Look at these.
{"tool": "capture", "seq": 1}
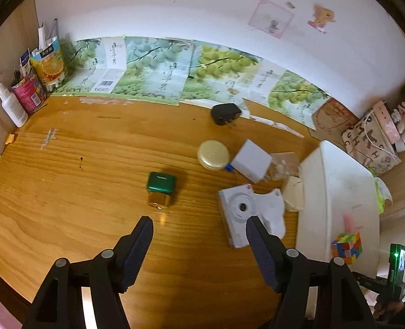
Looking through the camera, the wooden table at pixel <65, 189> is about 21.3 cm away.
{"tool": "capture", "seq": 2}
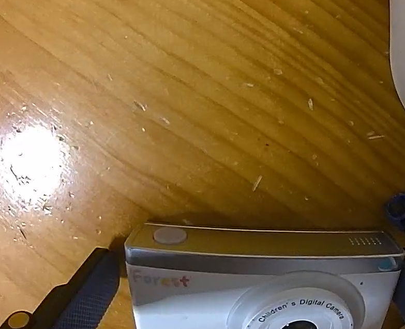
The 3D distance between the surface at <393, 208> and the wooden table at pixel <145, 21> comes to 9.4 cm.
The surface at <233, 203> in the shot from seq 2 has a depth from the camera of 9.1 cm.
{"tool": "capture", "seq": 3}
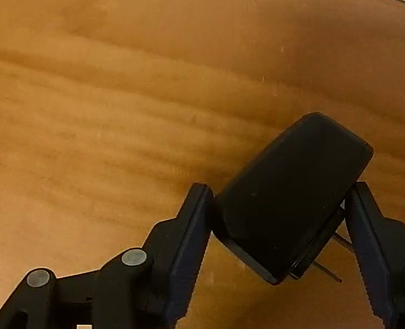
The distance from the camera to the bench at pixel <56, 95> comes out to 17.4 cm.
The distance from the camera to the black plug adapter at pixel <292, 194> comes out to 10.4 cm.
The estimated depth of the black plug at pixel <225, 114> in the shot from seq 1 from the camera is 31.2 cm.
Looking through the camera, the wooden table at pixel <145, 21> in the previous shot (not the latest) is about 8.0 cm away.
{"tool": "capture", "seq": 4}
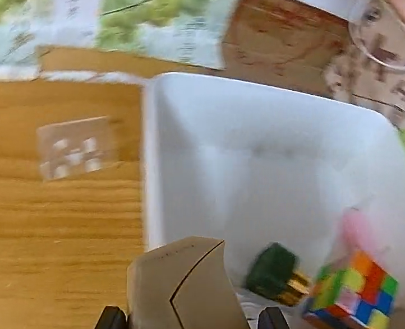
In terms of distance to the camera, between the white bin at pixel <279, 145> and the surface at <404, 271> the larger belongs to the white bin at pixel <279, 145>.
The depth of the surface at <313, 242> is 31.1 cm.
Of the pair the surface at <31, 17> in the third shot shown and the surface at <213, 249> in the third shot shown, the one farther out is the surface at <31, 17> in the third shot shown.
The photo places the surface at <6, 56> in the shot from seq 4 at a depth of 35.1 cm.
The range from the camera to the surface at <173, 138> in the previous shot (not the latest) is 17.0 cm.
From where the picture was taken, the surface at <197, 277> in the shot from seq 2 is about 8.2 cm away.
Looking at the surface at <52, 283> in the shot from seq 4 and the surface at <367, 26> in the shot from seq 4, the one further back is the surface at <367, 26> in the shot from seq 4.
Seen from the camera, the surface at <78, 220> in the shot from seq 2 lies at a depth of 9.6 cm.
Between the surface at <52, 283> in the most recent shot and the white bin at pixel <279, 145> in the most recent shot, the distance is 23.7 cm.
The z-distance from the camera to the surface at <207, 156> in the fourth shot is 32.9 cm.
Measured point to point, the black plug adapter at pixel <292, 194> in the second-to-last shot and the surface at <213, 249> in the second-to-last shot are 6.6 cm apart.
